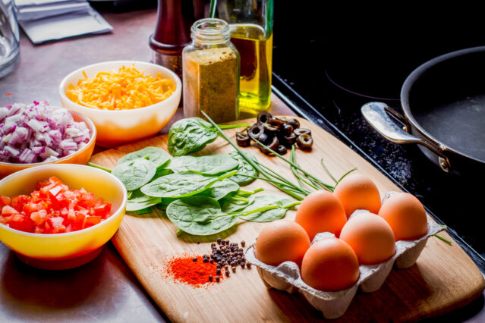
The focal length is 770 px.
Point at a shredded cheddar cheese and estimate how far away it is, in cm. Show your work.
Location: (120, 89)
Edges: (66, 92), (172, 87)
Apparent size = sqrt((172 - 66)^2 + (92 - 87)^2) = 106 px
Real size ≈ 11.0 cm
Depth = focal length * real size / apparent size = 770 * 11.0 / 106 = 79.9 cm
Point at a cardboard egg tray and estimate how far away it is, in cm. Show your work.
Location: (346, 296)
Edges: (267, 286), (445, 229)
Apparent size = sqrt((445 - 267)^2 + (286 - 229)^2) = 187 px
Real size ≈ 14.8 cm
Depth = focal length * real size / apparent size = 770 * 14.8 / 187 = 60.9 cm
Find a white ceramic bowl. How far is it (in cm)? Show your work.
Location: (124, 118)
Edges: (61, 98), (174, 111)
Apparent size = sqrt((174 - 61)^2 + (111 - 98)^2) = 114 px
Real size ≈ 11.7 cm
Depth = focal length * real size / apparent size = 770 * 11.7 / 114 = 79.0 cm
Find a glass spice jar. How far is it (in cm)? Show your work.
Location: (211, 72)
Edges: (209, 18), (215, 121)
Apparent size = sqrt((215 - 209)^2 + (121 - 18)^2) = 103 px
Real size ≈ 10.8 cm
Depth = focal length * real size / apparent size = 770 * 10.8 / 103 = 80.7 cm
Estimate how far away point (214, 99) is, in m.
0.826
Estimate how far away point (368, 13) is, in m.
0.962
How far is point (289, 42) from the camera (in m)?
1.059
